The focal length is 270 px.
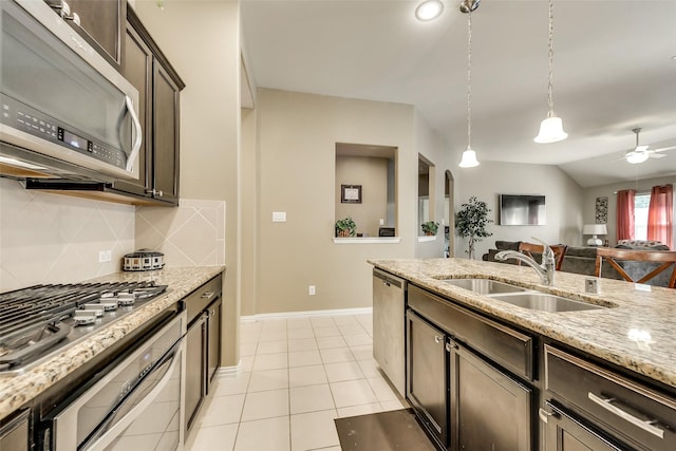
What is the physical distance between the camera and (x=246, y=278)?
10.5 ft

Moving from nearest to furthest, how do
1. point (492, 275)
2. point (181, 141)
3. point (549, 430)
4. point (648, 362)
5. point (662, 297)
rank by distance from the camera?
1. point (648, 362)
2. point (549, 430)
3. point (662, 297)
4. point (492, 275)
5. point (181, 141)

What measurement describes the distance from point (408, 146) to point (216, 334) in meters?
3.31

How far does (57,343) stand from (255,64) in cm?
311

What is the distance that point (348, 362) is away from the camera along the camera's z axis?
2334 mm

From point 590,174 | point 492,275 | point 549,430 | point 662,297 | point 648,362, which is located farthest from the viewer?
point 590,174

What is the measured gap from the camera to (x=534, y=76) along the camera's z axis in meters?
3.15

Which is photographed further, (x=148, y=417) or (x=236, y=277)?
(x=236, y=277)

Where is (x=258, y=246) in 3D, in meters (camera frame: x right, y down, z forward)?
(-0.99, 0.26, 3.33)

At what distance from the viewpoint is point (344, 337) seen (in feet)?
9.40

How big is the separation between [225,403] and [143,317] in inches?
50.4

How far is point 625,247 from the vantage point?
5379mm

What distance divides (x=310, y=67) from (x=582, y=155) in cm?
726

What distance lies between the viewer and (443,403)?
131 cm

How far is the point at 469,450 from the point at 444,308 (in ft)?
1.84

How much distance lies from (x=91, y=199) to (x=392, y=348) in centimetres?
206

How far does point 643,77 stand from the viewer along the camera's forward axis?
315 cm

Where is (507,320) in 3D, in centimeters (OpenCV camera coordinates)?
(60, 34, 96)

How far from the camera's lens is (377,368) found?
2.27 m

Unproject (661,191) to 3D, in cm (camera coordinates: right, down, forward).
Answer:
(767, -80, 639)

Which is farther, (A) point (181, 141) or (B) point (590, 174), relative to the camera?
(B) point (590, 174)

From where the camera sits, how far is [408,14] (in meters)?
2.26
